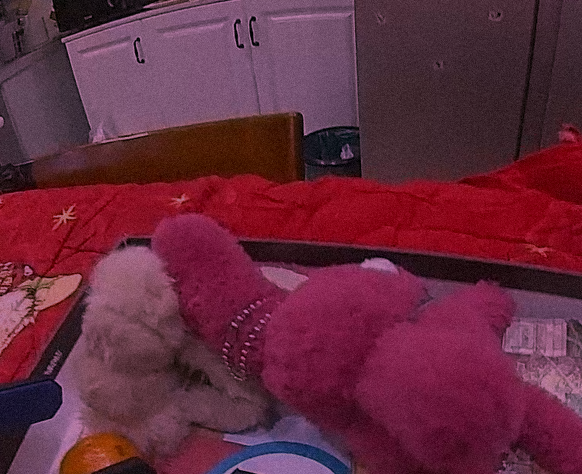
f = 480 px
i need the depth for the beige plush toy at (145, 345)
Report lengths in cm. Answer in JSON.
{"result_cm": 18.8}
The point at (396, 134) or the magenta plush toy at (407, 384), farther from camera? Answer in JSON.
{"result": "point at (396, 134)"}
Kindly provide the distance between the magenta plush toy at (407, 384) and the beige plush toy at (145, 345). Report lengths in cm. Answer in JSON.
{"result_cm": 11.9}
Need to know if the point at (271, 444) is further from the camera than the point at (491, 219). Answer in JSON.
{"result": false}
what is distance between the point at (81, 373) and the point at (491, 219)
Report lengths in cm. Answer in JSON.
{"result_cm": 26.3}
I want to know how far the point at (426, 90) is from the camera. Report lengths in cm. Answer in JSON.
{"result_cm": 105.1}
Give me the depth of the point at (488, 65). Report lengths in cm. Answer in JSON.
{"result_cm": 95.2}
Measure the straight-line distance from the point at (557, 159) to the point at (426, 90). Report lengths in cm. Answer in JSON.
{"result_cm": 80.4}
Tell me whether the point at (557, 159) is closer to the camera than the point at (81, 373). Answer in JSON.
{"result": false}
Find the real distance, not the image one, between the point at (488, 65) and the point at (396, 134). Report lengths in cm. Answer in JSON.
{"result_cm": 29.4}
